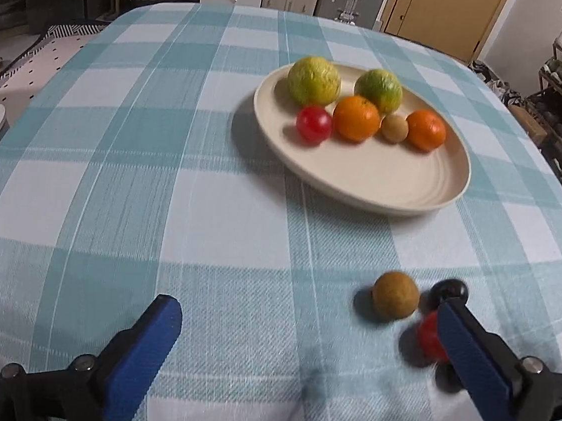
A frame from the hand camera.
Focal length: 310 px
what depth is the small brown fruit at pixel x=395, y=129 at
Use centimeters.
29.2cm
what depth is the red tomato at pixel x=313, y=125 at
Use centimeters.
25.8cm
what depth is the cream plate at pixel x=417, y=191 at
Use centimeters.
27.0cm
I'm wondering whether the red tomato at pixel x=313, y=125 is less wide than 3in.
Yep
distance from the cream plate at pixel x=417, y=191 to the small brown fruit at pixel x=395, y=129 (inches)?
2.7in
